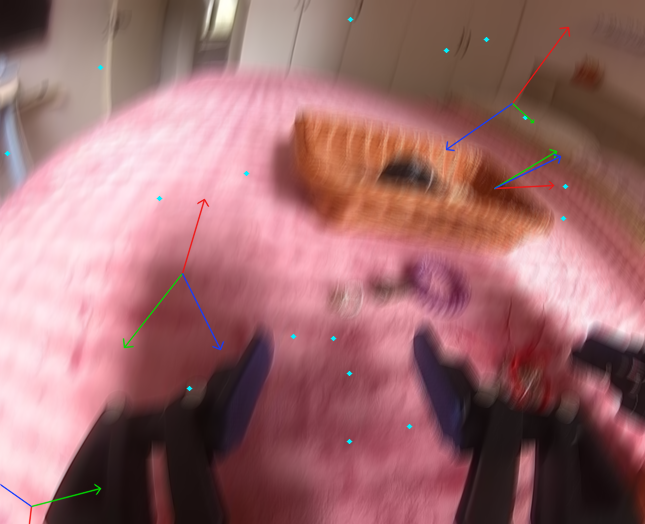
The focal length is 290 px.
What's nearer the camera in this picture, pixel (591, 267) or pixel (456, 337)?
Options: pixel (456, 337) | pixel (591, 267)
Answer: pixel (456, 337)
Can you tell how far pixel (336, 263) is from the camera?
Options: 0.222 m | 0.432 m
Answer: 0.222 m
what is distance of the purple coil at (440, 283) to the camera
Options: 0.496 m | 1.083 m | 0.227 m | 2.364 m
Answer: 0.227 m
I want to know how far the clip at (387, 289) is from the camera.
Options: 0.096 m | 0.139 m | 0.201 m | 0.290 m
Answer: 0.201 m
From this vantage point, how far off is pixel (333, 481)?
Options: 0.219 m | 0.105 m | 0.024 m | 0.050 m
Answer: 0.105 m
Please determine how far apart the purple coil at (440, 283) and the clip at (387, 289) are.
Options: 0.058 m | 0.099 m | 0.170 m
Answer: 0.058 m
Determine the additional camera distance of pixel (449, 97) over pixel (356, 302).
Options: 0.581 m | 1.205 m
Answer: 1.205 m
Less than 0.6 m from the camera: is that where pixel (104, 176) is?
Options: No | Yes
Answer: Yes
